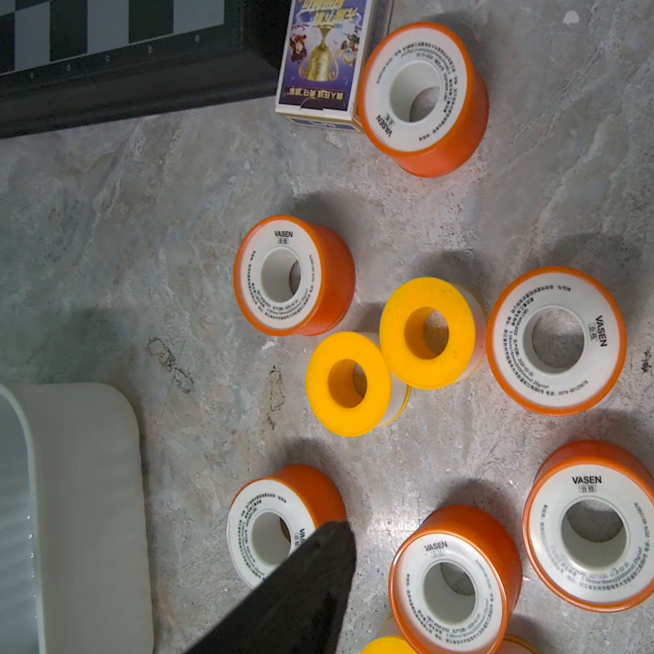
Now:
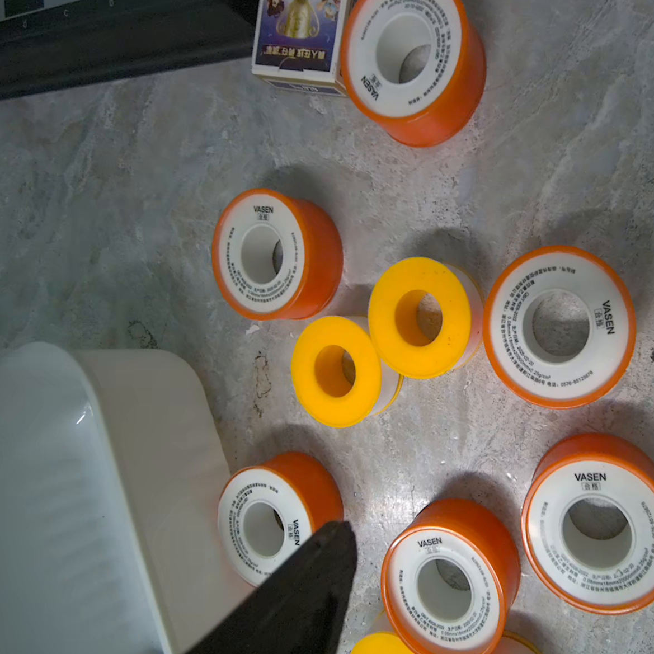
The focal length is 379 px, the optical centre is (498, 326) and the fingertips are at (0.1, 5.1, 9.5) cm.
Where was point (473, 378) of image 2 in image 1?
[477, 389]
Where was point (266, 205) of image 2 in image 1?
[286, 230]
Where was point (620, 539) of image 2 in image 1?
[615, 540]
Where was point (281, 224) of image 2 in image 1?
[299, 247]
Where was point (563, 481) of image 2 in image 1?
[561, 485]
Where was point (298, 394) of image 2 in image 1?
[311, 406]
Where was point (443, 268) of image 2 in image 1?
[450, 287]
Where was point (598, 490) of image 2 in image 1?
[594, 493]
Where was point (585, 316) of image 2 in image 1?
[580, 330]
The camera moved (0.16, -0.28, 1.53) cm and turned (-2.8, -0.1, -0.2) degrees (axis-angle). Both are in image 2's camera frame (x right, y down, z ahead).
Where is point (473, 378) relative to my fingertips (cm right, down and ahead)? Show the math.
Same point in image 1: (477, 389)
Lens distortion: small
Without the rotation = (477, 389) rotated by (2.8, 0.1, 0.2) degrees = (478, 370)
Parallax in y = 370 − 378 = -8 px, too small to triangulate
Estimated depth ≈ 20.8 cm
Right of the camera ≈ -1.4 cm
Down from the camera ≈ 2.7 cm
Offset = (right, down, depth) − fingertips = (-1.4, 2.7, 20.8) − (0.1, 5.1, 9.5) = (-1.5, -2.4, 11.3) cm
Is that point where the fingertips would close? no
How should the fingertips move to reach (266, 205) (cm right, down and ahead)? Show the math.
Same point in image 1: (286, 230)
Lens distortion: small, but non-square pixels can throw off triangulation
Estimated depth ≈ 20.9 cm
Right of the camera ≈ -12.9 cm
Down from the camera ≈ -6.2 cm
Offset = (right, down, depth) − fingertips = (-12.9, -6.2, 20.9) − (0.1, 5.1, 9.5) = (-13.0, -11.3, 11.4) cm
Is that point where the fingertips would close? no
